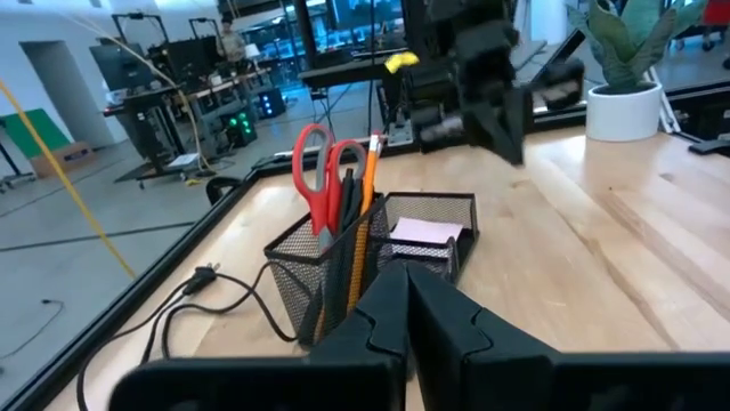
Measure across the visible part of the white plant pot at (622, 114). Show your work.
Actual span ≈ 6.9 cm
Edges: (624, 95), (624, 140)
Apparent span = 140 - 95 = 45 px
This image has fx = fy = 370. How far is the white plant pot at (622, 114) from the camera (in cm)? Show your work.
Distance from the camera = focal length · actual span / apparent span = 370 · 6.9 / 45 = 56.7 cm
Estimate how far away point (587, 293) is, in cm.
30.7
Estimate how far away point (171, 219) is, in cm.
298.8
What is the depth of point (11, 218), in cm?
384.3
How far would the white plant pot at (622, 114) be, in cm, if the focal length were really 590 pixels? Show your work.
Distance from the camera = focal length · actual span / apparent span = 590 · 6.9 / 45 = 90.5 cm
